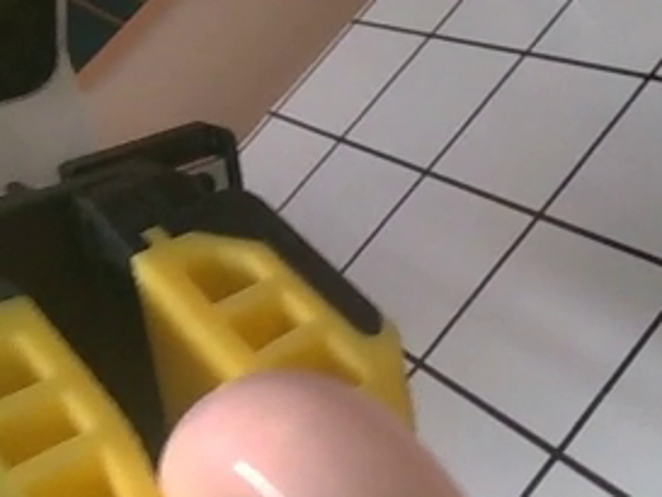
Operator: Would you say point (389, 360) or point (595, 207) is farther from the camera? Format: JSON
Robot: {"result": "point (595, 207)"}
Operator: If I'm looking through this camera, how far away is point (318, 15)? Give it in millimeters. No need to be exact. Format: JSON
Robot: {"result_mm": 817}
Operator: distance from camera to point (430, 284)? Give it in millimeters. No need to be exact. Format: JSON
Robot: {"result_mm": 520}
Operator: Compute the depth of point (529, 141) in camera coordinates. Give it in millimeters. No need to be exact. Format: JSON
Robot: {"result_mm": 543}
Operator: please estimate depth for point (394, 347)
Give it in millimeters. No need to be exact. Format: JSON
Robot: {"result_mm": 138}
